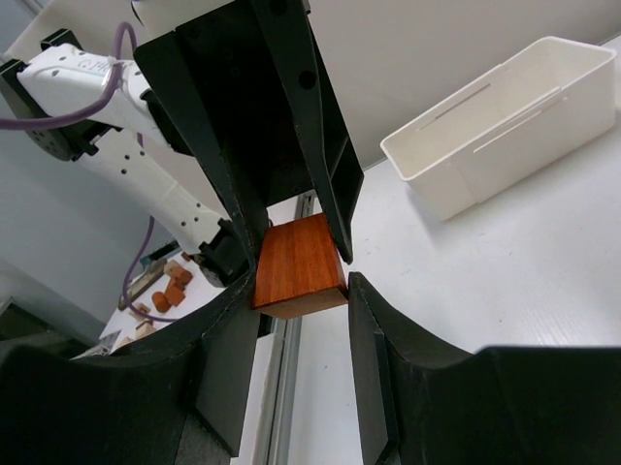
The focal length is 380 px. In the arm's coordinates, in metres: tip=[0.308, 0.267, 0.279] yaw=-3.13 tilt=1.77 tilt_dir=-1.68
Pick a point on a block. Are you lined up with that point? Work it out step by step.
Block: at (301, 278)
Spot straight below the gripper: (304, 278)
Error right in the picture ≈ 0.004 m
Error up in the picture ≈ -0.009 m
Picture right, in the arm's axes = (cos(yaw), sin(yaw)) = (cos(-3.13), sin(-3.13)) = (-1.000, -0.012)
Picture up, in the arm's axes = (-sin(yaw), cos(yaw)) = (0.012, -1.000)
Move = error right * picture right + error up * picture up = 0.004 * (-1.000, -0.012) + (-0.009) * (0.012, -1.000) = (-0.004, 0.009) m
Target = tip + move = (0.308, 0.267) + (-0.004, 0.009) = (0.304, 0.276) m
Length of the move = sqrt((-0.004)^2 + 0.009^2) = 0.010 m
Lined up (within 0.02 m)? 0.010 < 0.02, so yes
